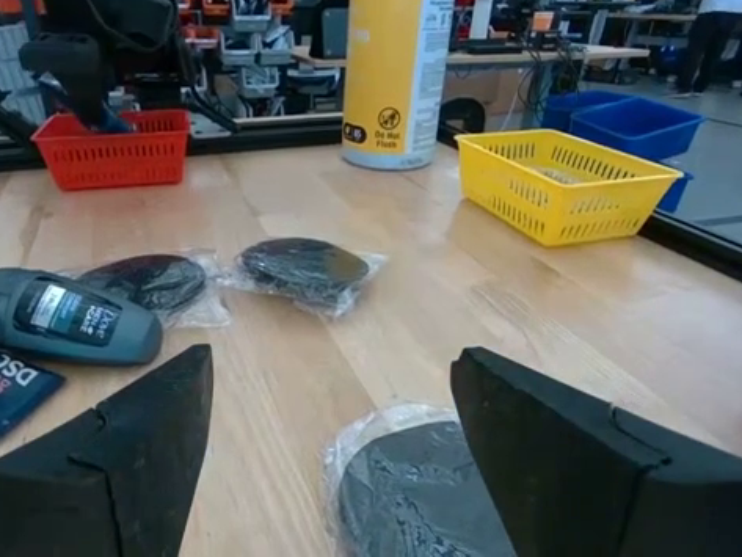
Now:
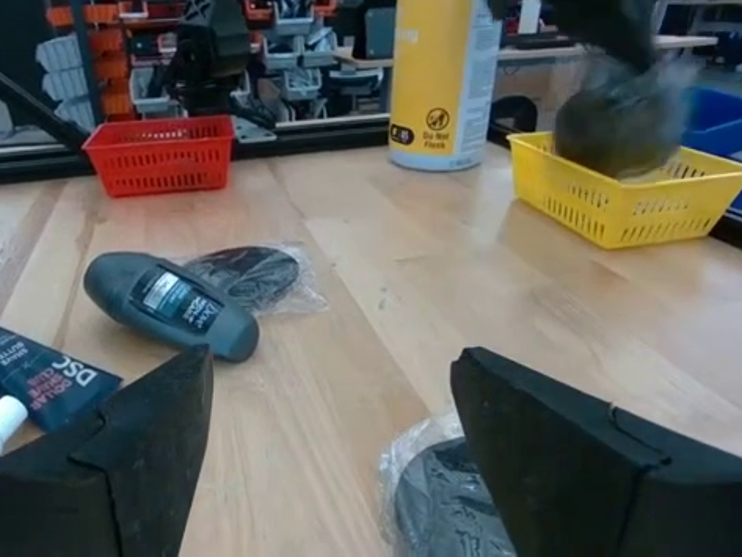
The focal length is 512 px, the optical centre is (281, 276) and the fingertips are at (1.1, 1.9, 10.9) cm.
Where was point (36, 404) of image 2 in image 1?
out of view
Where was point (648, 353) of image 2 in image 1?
[581, 346]
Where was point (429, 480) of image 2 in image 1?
[371, 473]
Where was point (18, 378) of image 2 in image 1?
out of view
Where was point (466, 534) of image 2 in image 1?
[407, 523]
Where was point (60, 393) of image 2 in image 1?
out of view
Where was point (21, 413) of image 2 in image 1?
out of view
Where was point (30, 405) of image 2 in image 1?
out of view
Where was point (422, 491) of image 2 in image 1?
[365, 484]
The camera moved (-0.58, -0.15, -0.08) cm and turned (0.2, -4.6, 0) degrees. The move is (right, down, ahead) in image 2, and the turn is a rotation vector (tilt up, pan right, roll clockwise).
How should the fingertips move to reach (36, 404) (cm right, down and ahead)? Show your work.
Same point in image 1: out of view, so can't triangulate
Depth ≈ 24.8 cm
Right of the camera = (x - centre x) × depth / focal length = (36 - 281) × 24.8 / 512 = -11.9 cm
Down from the camera = (y - centre y) × depth / focal length = (404 - 276) × 24.8 / 512 = 6.2 cm
From the fingertips = (right, down, depth) - fingertips = (-11.9, 6.2, 24.8) - (1.1, 1.9, 10.9) = (-13.0, 4.3, 13.9) cm
Between the fingers? no
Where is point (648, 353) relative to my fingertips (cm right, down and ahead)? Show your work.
Same point in image 1: (581, 346)
Lens distortion: small
With the camera's turn undone = (581, 346) rotated by (-0.2, 4.6, 0) degrees = (639, 352)
Shift in x = 639 - 648 = -9 px, too small to triangulate
Depth ≈ 28.1 cm
Right of the camera ≈ 20.4 cm
Down from the camera ≈ 4.3 cm
From the fingertips = (right, down, depth) - fingertips = (20.4, 4.3, 28.1) - (1.1, 1.9, 10.9) = (19.3, 2.4, 17.2) cm
Between the fingers? no
